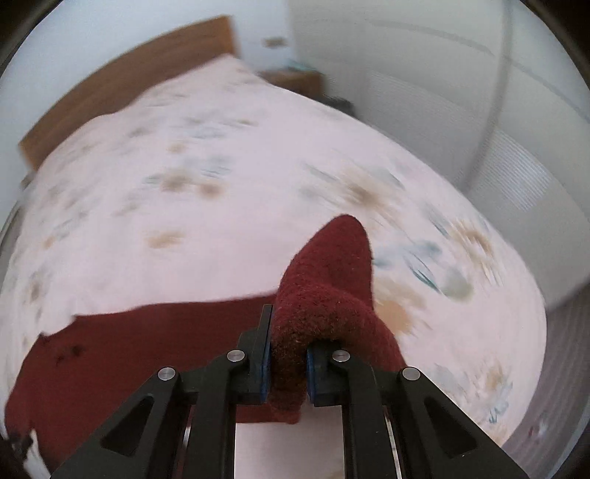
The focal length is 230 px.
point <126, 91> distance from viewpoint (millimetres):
922
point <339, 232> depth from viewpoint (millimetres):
128
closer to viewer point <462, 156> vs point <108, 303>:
point <108, 303>
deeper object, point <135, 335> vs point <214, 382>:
point <135, 335>
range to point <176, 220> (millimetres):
362
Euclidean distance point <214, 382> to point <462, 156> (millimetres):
1118
